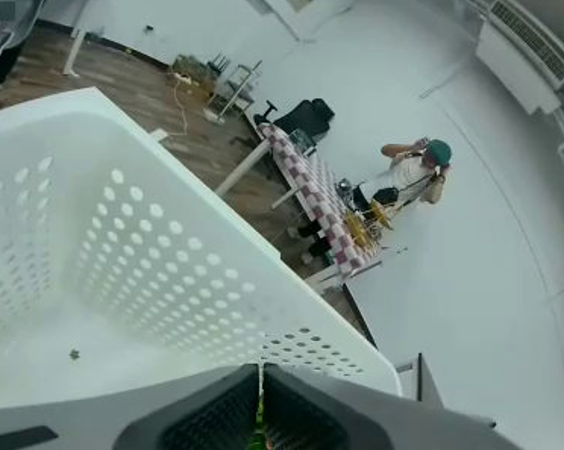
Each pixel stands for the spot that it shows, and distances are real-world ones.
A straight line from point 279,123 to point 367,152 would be 1.14m long.
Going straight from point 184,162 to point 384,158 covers 2.15m.
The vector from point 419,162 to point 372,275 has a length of 1.39m.
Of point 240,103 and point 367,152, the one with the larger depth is point 240,103.
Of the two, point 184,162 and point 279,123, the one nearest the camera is point 184,162.
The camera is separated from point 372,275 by 2.64m.
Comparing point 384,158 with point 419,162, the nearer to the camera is point 419,162.
